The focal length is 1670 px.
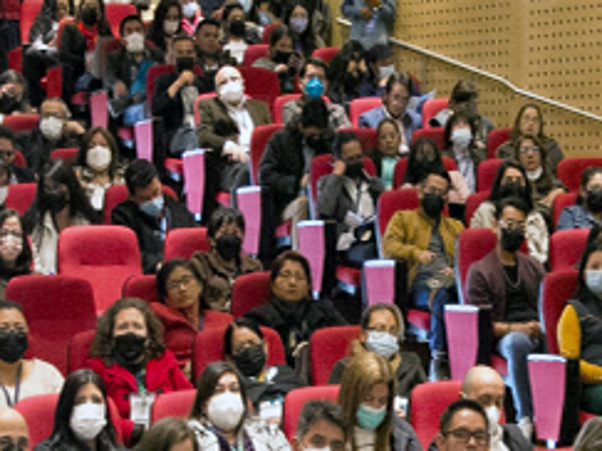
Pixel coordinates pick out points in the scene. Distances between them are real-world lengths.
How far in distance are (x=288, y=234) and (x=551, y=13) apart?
4376mm

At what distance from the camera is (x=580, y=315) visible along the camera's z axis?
756 centimetres

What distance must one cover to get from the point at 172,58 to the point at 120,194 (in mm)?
2788

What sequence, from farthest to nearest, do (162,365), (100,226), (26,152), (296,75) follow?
1. (296,75)
2. (26,152)
3. (100,226)
4. (162,365)

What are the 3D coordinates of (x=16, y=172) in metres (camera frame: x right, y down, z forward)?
(-1.51, -0.28, 9.09)

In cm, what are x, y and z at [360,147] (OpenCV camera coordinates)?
(35, -45, 984)

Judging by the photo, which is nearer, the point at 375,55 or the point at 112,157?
the point at 112,157

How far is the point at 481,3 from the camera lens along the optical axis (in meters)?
14.0

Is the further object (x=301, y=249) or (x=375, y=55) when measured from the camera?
(x=375, y=55)

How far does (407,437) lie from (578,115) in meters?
7.12

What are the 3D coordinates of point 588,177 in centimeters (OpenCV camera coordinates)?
(162, -27, 941)

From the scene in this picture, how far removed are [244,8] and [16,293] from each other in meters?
7.79

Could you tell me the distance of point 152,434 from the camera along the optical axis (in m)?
4.85

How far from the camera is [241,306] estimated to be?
762 cm

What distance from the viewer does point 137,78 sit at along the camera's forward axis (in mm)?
11578

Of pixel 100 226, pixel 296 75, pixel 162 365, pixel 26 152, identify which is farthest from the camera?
pixel 296 75

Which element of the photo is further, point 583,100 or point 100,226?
point 583,100

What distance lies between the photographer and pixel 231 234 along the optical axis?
319 inches

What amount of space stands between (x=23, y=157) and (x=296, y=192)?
1.54 m

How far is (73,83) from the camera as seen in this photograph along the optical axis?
12.0m

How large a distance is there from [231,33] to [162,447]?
8691 millimetres

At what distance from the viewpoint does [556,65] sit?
12.9 metres

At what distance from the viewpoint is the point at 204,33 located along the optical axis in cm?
1158
